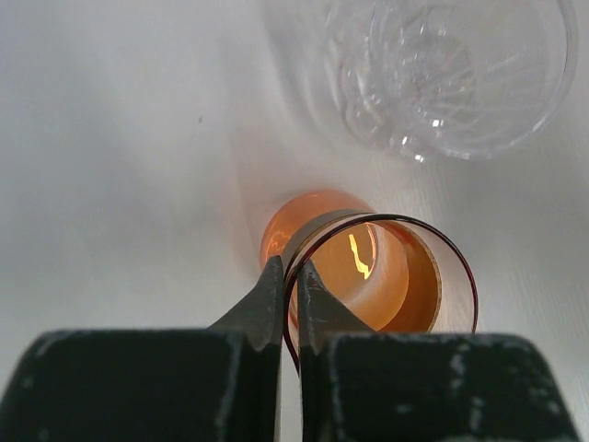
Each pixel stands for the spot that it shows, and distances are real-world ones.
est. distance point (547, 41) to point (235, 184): 9.7 inches.
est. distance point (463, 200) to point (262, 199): 5.7 inches.
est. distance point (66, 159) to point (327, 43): 7.5 inches.
